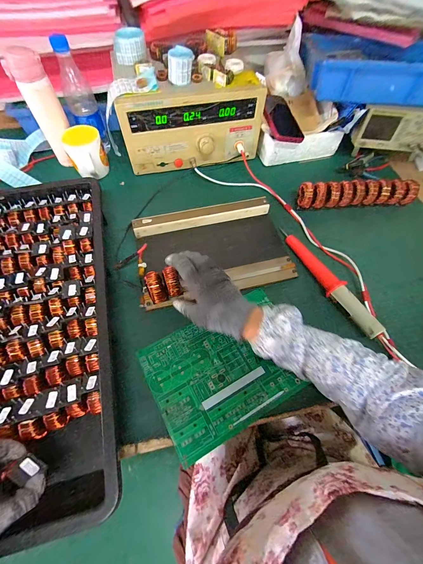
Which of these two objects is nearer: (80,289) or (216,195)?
(80,289)

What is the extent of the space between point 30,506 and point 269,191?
2.158 feet

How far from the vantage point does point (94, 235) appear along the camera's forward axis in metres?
0.45

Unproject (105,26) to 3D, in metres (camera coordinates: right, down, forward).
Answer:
(-0.275, -0.664, 0.656)

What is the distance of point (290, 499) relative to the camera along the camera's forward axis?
248 mm

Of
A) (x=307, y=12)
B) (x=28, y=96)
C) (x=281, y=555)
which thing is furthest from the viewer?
(x=307, y=12)

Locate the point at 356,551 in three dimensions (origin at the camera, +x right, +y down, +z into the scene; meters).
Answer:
(0.106, 0.196, 0.184)

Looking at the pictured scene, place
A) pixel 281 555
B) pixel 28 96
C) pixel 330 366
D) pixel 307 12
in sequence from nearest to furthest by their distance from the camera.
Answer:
pixel 281 555 < pixel 330 366 < pixel 28 96 < pixel 307 12

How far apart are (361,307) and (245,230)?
0.892 ft

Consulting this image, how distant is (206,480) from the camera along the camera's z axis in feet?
1.42

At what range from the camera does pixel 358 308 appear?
1.444ft

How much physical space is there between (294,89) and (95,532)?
4.768ft

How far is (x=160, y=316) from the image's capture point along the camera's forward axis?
1.513 feet

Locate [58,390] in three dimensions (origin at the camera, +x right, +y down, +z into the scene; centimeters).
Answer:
(-21.1, 14.9, 34.8)

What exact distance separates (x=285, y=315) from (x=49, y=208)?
0.50 m

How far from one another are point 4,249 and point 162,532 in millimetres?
964

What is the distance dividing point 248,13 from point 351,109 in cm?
39.4

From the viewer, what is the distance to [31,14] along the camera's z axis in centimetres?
61.6

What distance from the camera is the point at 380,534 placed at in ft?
0.61

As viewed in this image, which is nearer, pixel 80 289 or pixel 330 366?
pixel 330 366

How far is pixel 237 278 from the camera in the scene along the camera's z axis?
480mm

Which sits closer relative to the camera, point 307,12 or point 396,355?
point 396,355

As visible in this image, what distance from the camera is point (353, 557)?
0.18m
